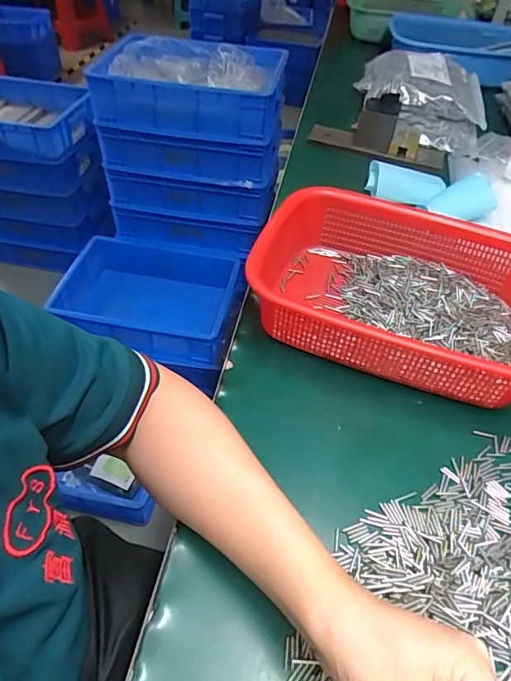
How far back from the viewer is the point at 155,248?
128.4cm

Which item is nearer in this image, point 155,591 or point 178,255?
point 155,591

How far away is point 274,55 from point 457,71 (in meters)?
0.431

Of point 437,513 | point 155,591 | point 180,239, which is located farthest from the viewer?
point 180,239

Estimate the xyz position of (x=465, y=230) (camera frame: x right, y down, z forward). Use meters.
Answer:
(0.224, -0.118, 0.515)

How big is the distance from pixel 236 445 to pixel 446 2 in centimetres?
138.1

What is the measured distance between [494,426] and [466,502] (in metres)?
0.085

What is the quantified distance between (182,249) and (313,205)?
2.553 feet

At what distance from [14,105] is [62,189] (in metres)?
0.321

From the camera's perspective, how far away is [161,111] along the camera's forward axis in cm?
102.5

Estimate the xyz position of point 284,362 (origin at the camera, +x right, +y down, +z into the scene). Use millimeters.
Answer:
(28, 21, 463)

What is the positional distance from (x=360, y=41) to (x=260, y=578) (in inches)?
50.82

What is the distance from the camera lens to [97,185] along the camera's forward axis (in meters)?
1.531

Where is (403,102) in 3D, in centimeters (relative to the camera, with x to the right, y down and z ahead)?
(24.2, -39.0, 78.9)

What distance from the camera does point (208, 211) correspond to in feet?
3.910

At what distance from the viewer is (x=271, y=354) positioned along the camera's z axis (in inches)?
18.47

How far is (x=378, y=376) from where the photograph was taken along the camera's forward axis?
1.477ft

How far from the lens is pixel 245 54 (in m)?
1.082

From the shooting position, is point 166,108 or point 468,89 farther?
point 166,108

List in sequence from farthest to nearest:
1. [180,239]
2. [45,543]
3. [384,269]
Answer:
[180,239]
[384,269]
[45,543]

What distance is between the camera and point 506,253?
504 millimetres

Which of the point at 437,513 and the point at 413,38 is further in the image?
the point at 413,38

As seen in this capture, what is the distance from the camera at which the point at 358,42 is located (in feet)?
3.936
